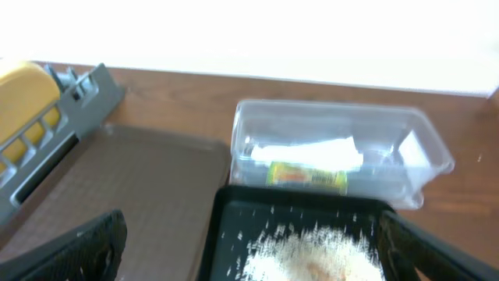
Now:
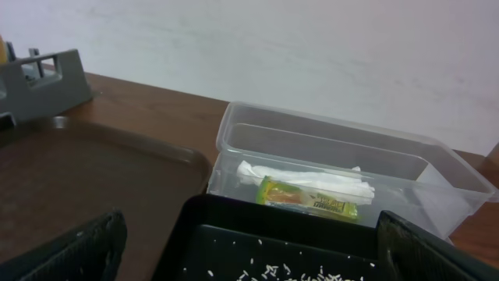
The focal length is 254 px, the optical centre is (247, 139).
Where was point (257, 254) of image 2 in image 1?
[271, 220]
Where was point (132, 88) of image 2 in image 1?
[153, 78]
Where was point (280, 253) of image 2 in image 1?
[287, 216]
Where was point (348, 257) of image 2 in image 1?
[337, 216]
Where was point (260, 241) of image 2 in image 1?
[272, 209]
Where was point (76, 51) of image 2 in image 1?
[102, 64]
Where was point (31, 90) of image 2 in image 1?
[81, 108]
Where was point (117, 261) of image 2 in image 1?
on the gripper
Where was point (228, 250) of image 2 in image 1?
[250, 219]
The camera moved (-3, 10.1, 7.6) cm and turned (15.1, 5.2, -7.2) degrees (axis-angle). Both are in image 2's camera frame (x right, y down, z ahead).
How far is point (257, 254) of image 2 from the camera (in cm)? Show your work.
Same point in image 1: (271, 220)
Lens distortion: small
Without the rotation = (271, 220) rotated by (-15.1, -5.2, 7.2) degrees = (233, 303)
Parallax in y = 303 - 254 = 49 px
Pixels from centre = 303 - 139 = 164 px
Depth = (focal length * move down - pixels from centre * move ahead) / parallax = (254 * 10.1 - 164 * 7.6) / 49 = (2565.4 - 1246.4) / 49 = 1319 / 49 = 26.9 cm
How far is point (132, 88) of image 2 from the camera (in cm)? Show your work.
Same point in image 1: (153, 78)
Lens distortion: small
Without the rotation = (153, 78) rotated by (-15.1, -5.2, 7.2) degrees = (134, 132)
Parallax in y = 132 - 88 = 44 px
Pixels from centre = 132 - 139 = -7 px
Depth = (focal length * move down - pixels from centre * move ahead) / parallax = (254 * 10.1 - (-7) * 7.6) / 44 = (2565.4 - (-53.2)) / 44 = 2618.6 / 44 = 59.5 cm
